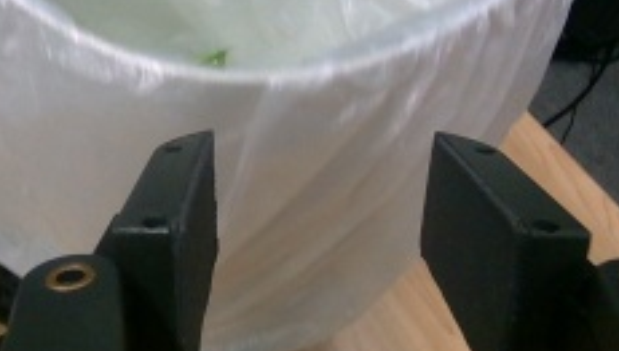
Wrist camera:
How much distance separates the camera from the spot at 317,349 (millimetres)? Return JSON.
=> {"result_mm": 342}
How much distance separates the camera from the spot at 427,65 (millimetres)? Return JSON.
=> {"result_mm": 144}
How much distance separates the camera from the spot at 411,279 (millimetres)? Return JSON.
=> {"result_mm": 385}
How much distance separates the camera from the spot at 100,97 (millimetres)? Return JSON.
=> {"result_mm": 120}
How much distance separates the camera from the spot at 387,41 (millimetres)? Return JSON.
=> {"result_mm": 136}
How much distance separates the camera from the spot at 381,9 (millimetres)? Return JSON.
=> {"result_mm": 264}
